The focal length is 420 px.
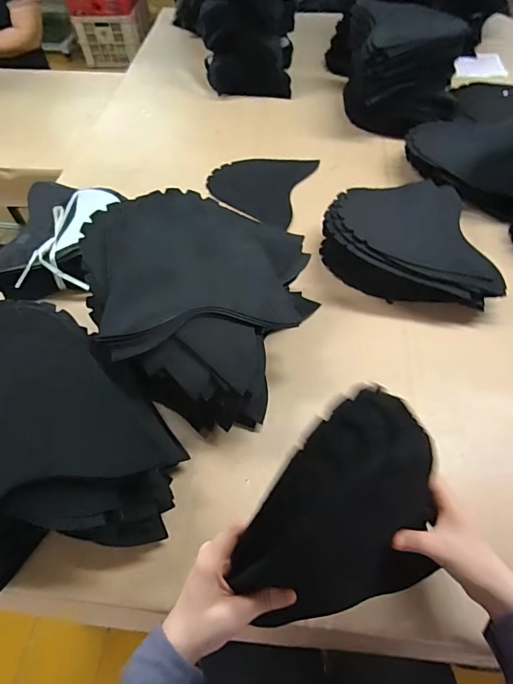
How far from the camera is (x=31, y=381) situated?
1.531 ft

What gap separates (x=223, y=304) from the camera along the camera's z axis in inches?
22.20

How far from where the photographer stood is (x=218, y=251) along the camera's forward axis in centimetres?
58.3

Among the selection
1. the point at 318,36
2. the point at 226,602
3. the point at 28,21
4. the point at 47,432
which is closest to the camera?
the point at 226,602

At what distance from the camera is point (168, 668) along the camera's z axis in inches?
13.39

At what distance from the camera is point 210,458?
0.568m

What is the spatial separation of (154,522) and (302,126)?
0.927 meters

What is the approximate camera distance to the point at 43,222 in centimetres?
75.1

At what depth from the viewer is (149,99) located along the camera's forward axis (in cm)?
108.1

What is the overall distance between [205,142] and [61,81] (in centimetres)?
60.4

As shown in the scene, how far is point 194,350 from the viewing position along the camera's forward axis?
0.532 metres

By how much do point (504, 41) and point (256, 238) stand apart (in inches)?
44.80

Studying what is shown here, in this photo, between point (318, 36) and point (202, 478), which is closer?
point (202, 478)

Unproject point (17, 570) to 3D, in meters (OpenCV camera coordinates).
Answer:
(-0.277, 0.266, 0.493)

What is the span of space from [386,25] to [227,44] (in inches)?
14.59

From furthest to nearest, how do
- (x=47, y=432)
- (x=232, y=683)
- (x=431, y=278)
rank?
(x=431, y=278) → (x=232, y=683) → (x=47, y=432)

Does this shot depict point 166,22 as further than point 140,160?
Yes

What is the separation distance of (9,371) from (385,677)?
2.016 ft

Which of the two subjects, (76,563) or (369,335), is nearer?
(76,563)

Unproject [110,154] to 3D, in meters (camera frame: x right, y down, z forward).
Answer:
(-0.328, -0.424, 0.957)

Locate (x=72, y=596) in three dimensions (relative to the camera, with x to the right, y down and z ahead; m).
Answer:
(-0.213, 0.296, 0.494)

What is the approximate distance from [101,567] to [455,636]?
398 mm

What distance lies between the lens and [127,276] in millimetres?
529
